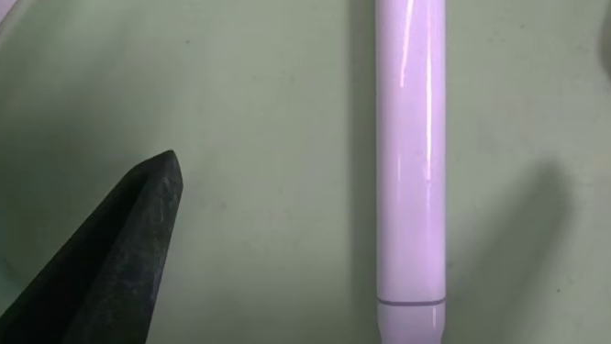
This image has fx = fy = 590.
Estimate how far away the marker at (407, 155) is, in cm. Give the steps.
True span ≈ 1.6 cm
Opposite edges: (376, 155), (445, 155)
Span in pixels = 445 − 376 = 69 px
Depth = focal length × true span ÷ span in pixels = 590 × 1.6 ÷ 69 = 13.7 cm
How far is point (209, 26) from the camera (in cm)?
14.4
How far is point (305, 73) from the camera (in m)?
0.144
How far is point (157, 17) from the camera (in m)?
0.144
